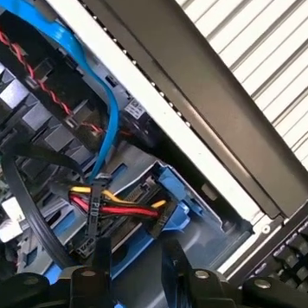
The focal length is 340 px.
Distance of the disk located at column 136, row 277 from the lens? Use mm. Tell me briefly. 239mm from the camera.
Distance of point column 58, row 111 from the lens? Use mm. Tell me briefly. 213mm from the camera.
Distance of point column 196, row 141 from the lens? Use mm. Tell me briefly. 174mm from the camera.
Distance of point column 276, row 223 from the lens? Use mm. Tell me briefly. 199mm from the camera.
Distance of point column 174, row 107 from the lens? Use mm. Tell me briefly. 168mm from the camera.
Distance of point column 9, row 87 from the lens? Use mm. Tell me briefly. 206mm from the camera.
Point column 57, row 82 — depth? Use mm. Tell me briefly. 210mm.
